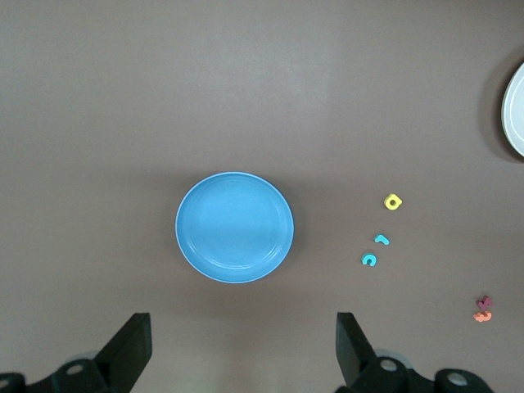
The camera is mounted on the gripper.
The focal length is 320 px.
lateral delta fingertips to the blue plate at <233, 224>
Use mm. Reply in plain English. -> Measured sideways from the fingers, the position of the blue plate at <233, 224> is 44 mm left.
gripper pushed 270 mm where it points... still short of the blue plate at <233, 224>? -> Yes.
